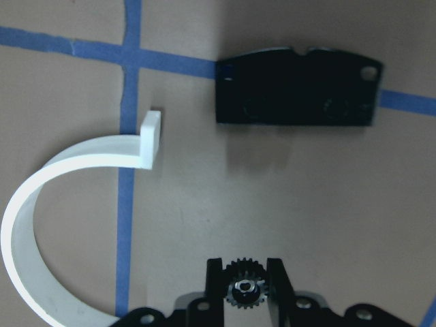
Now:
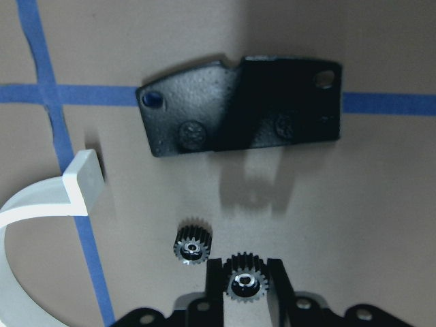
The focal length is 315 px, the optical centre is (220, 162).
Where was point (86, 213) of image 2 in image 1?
[150, 167]
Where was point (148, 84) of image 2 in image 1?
[226, 60]
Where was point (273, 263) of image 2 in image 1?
on the gripper
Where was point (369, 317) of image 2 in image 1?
on the gripper
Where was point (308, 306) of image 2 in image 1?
on the gripper
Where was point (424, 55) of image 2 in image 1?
out of view
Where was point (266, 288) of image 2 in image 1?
on the gripper
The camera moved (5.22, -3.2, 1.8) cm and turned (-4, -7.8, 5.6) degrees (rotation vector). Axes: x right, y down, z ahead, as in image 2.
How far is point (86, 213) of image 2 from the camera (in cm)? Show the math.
Same point in image 1: (150, 167)
Lens distortion: small
With the camera's turn undone = (150, 167) rotated by (4, 7.8, -5.6) degrees = (194, 150)
Disparity in x = 194 - 86 = 108 px
Pixels from centre = 194 - 220 = -26 px
Depth = (focal length · move right - pixels from centre · move ahead) / disparity = (315 · 5.22 - (-26) · 1.8) / 108 = (1644.3 - (-46.8)) / 108 = 1691.1 / 108 = 15.7 cm
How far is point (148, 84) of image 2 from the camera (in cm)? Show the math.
Same point in image 1: (226, 60)
Lens distortion: small
With the camera's turn undone = (226, 60) rotated by (4, 7.8, -5.6) degrees = (258, 32)
Disparity in x = 258 - 148 = 110 px
Pixels from centre = 258 - 220 = 38 px
Depth = (focal length · move right - pixels from centre · move ahead) / disparity = (315 · 5.22 - 38 · 1.8) / 110 = (1644.3 - 68.4) / 110 = 1575.9 / 110 = 14.3 cm
